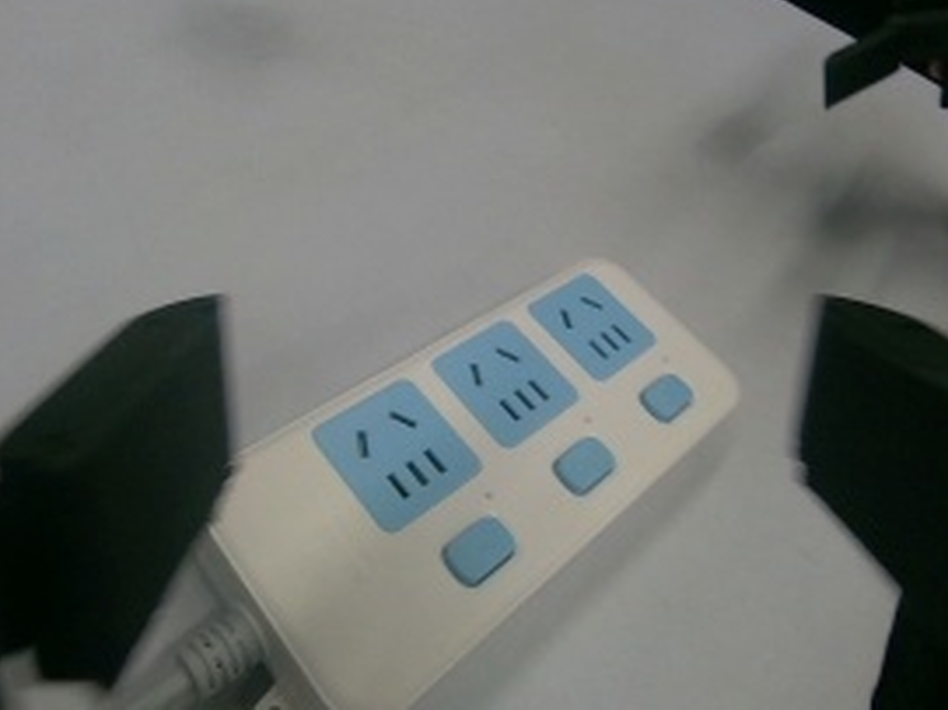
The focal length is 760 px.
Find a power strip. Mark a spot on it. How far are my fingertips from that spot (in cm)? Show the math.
Where the fingertips would meet: pixel (512, 341), depth ≈ 11.4 cm
Power strip: pixel (418, 501), depth ≈ 19.3 cm
Forward = object depth − fingertip depth = 19.3 − 11.4 = 7.9 cm
Right of the fingertips ≈ -1.7 cm
Down from the fingertips ≈ 4.6 cm
Straight-line distance = √(forward² + right² + down²) = √(7.9² + (-1.7)² + 4.6²) = 9.3 cm
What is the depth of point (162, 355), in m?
0.079
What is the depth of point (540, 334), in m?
0.240
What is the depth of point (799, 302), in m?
0.335
